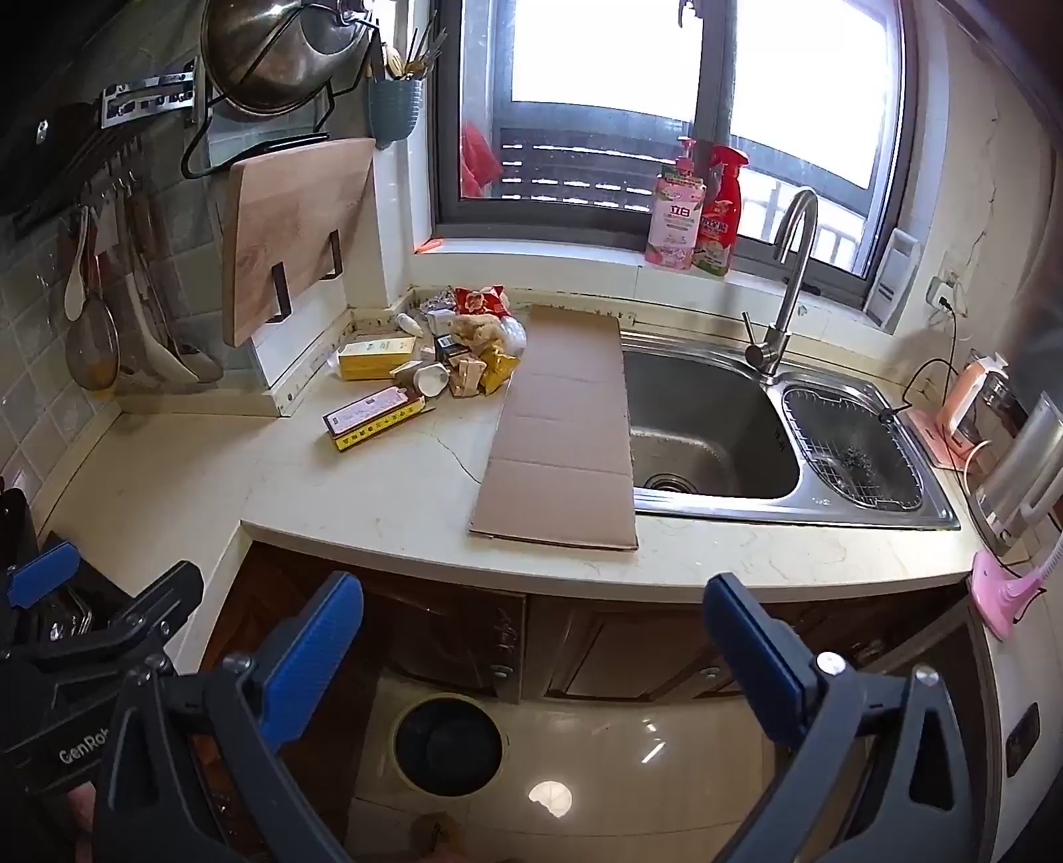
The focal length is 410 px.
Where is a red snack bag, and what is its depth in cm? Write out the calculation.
Pixel: (470, 301)
Edges: (455, 303), (505, 301)
Apparent size = sqrt((505 - 455)**2 + (303 - 301)**2) = 50 px
Actual size ~ 7.9 cm
Depth = focal length * actual size / apparent size = 410 * 7.9 / 50 = 64.8 cm
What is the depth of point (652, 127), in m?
0.594
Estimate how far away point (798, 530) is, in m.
0.400
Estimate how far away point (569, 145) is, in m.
0.649
